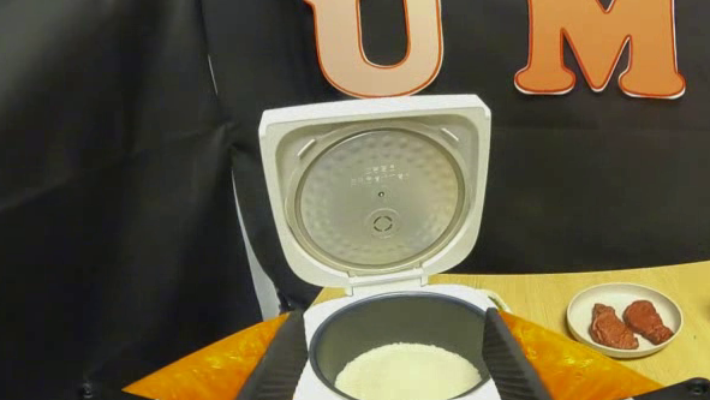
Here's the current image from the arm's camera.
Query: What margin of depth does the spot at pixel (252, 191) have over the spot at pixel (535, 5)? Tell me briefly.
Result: Something like 47.3 centimetres.
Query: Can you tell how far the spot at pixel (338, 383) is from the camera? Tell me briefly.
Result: Roughly 41.9 centimetres from the viewpoint.
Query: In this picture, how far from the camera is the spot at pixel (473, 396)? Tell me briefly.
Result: Somewhere near 27.1 centimetres.
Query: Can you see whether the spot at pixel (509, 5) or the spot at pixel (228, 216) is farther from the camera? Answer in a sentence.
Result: The spot at pixel (228, 216) is the farther one.
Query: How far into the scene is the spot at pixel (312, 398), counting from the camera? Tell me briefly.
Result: About 30.5 centimetres from the camera.
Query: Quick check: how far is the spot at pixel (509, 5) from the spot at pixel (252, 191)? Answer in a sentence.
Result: My estimate is 82.6 centimetres.
